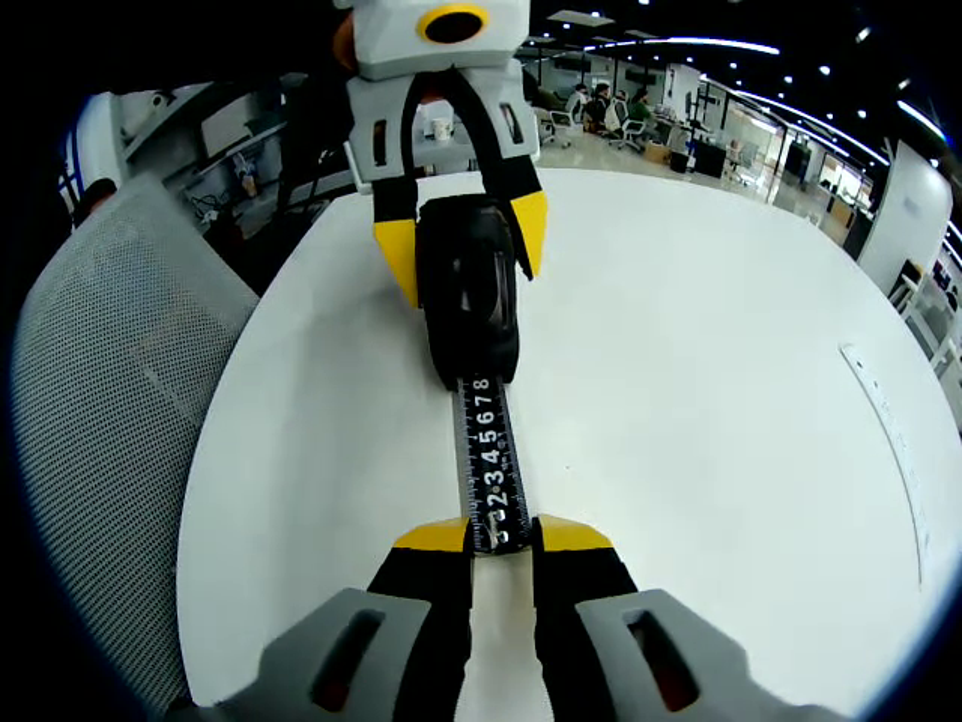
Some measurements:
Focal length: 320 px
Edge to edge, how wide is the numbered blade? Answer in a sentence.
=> The estimated width of the numbered blade is 23 mm.
